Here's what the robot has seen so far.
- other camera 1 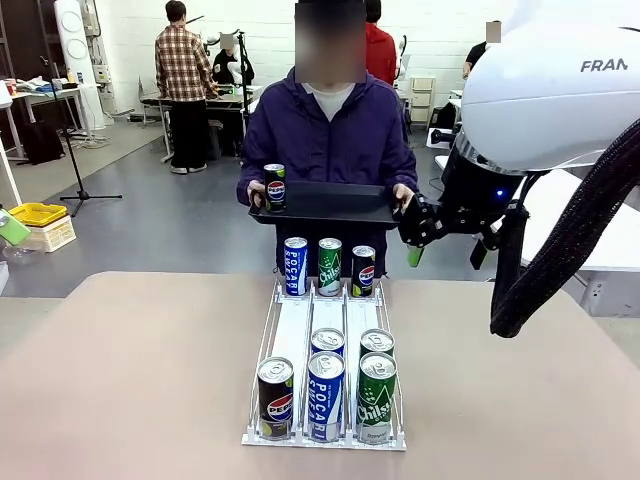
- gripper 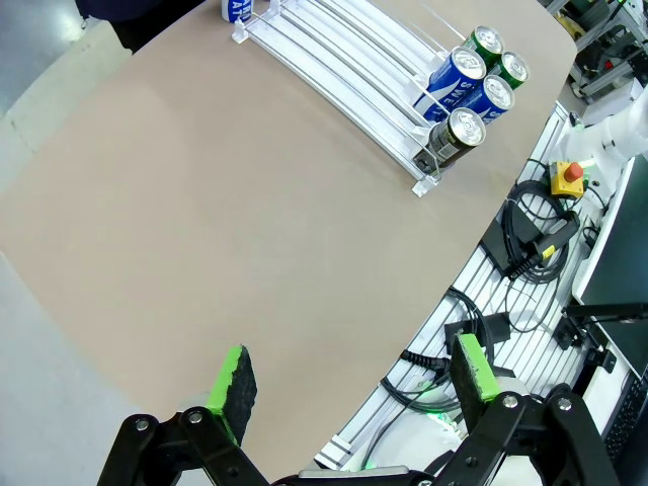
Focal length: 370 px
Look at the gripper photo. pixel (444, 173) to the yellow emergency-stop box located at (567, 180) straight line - 39.6 centimetres
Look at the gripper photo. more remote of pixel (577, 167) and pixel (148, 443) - Pixel (577, 167)
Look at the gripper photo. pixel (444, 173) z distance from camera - 53.5 centimetres
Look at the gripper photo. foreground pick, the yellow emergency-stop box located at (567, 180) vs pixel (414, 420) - Pixel (414, 420)
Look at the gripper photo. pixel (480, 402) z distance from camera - 9.9 centimetres
